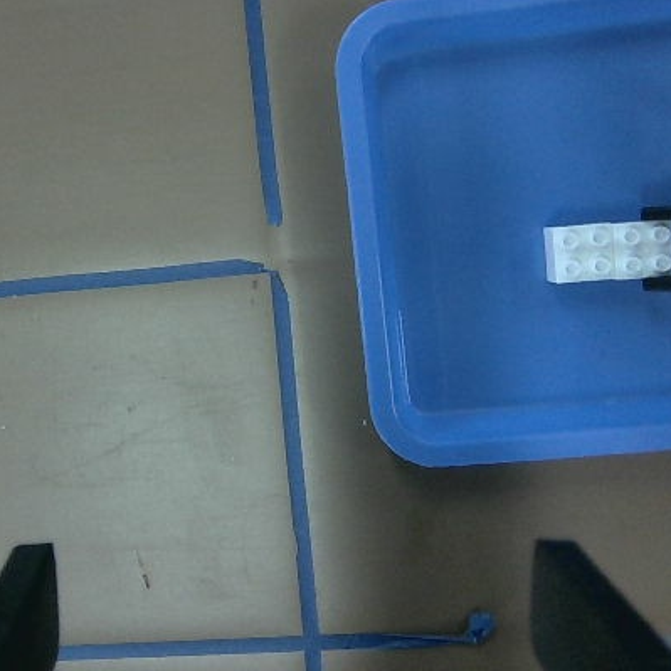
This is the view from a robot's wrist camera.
Give the along-axis distance from the fingertip plane to the white block. Answer in a sentence. Answer: For the fingertips to be even with the white block, the arm must advance 28.3 cm.
how much sideways and how much vertical for the gripper to target the white block
Answer in a sentence. Answer: The sideways and vertical offset from the gripper's axis to the white block is 18.6 cm to the right and 3.7 cm up.
